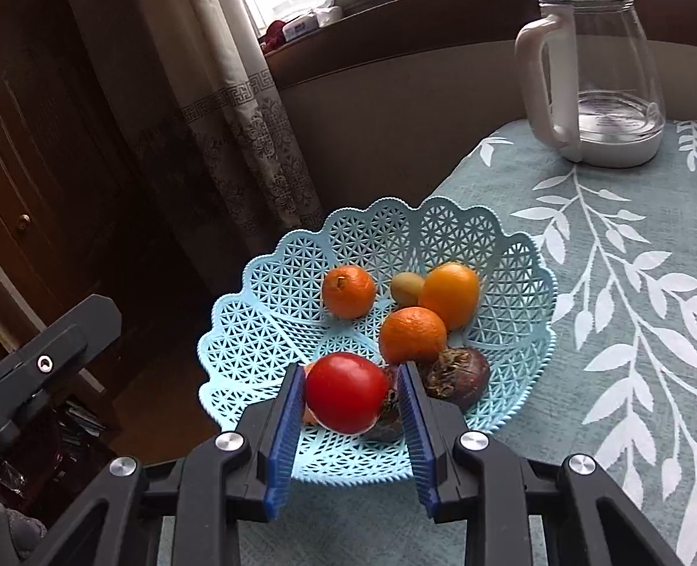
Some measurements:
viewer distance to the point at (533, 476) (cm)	6.8
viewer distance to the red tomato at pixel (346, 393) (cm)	11.3
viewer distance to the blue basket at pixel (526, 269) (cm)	20.1
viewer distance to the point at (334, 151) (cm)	90.8
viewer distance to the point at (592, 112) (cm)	29.3
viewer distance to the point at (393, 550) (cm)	14.6
